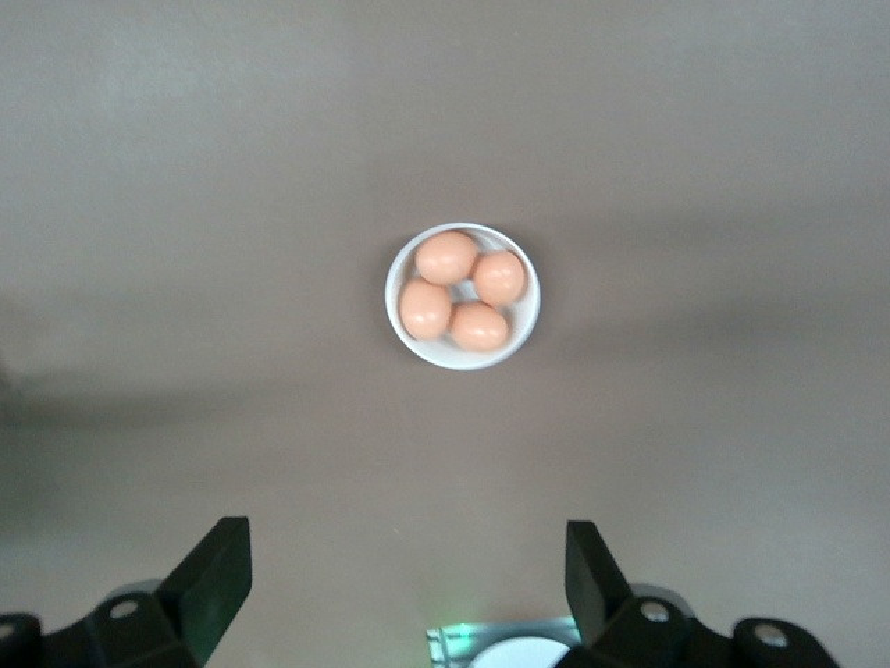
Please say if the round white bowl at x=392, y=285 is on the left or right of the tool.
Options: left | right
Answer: left
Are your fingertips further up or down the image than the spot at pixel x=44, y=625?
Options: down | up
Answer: up
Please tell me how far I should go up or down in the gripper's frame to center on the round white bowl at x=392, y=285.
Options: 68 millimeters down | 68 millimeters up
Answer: 68 millimeters up
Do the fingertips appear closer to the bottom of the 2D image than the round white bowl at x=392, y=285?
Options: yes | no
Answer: yes
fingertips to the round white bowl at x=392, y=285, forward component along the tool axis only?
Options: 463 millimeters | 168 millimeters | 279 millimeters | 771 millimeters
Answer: 279 millimeters
